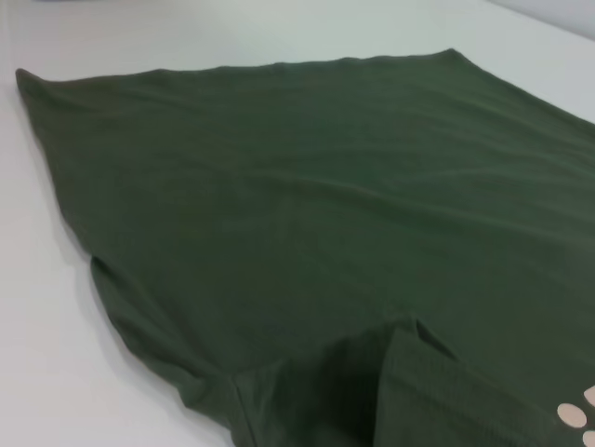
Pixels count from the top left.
Tell me how far it is between point (353,355) and point (220,205).
(a) 3.7 centimetres (b) 7.6 centimetres (c) 15.5 centimetres
-> c
Tell me how far it is between point (538,425) and point (573,311).
(a) 5.9 centimetres (b) 3.5 centimetres (c) 10.1 centimetres
-> c
Tell me how far it is between point (52,106) and point (569,308).
(a) 42.5 centimetres (b) 26.9 centimetres
-> a
Please tell me whether point (421,68) or point (569,308) is farther from the camera.
(a) point (569,308) (b) point (421,68)
-> b
